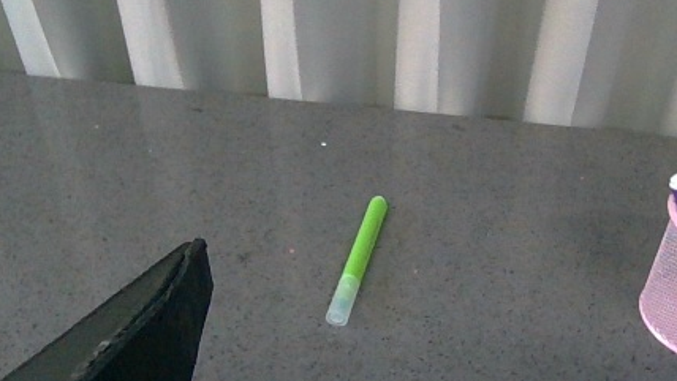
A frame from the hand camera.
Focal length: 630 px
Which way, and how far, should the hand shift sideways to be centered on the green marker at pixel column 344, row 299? My estimate is 1.9 inches to the left.
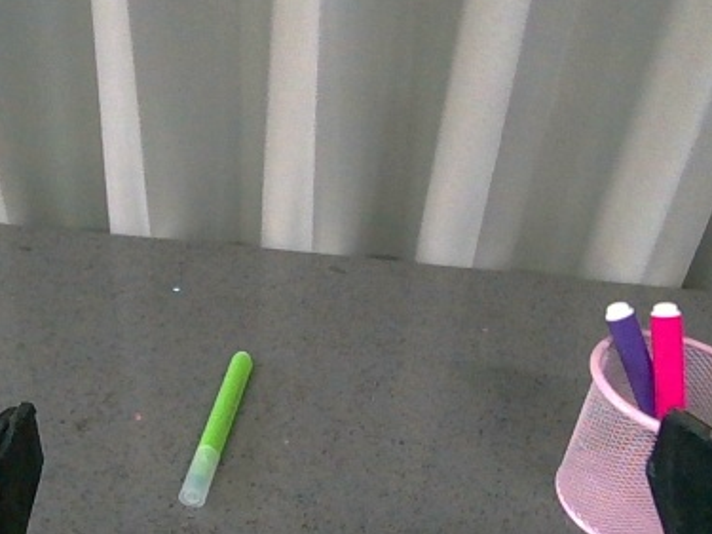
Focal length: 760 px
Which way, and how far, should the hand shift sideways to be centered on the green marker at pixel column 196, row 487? My estimate is 2.0 inches to the left.
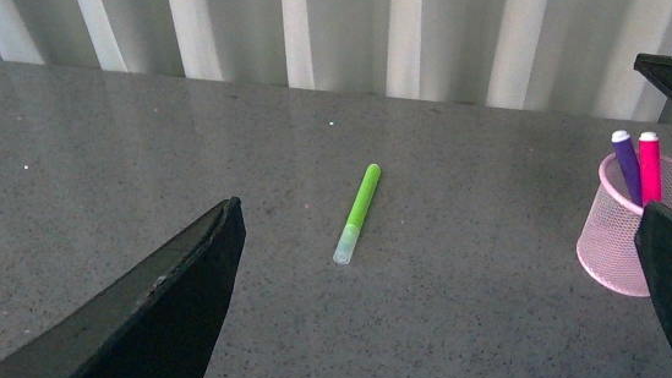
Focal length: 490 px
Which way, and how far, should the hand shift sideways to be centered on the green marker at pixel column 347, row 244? My estimate is 1.9 inches to the left.
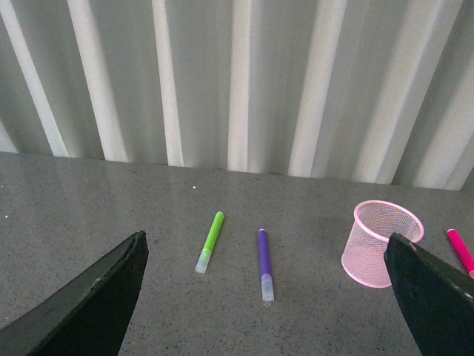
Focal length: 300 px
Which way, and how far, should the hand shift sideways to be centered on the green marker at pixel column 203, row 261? My estimate is 2.3 inches to the left.
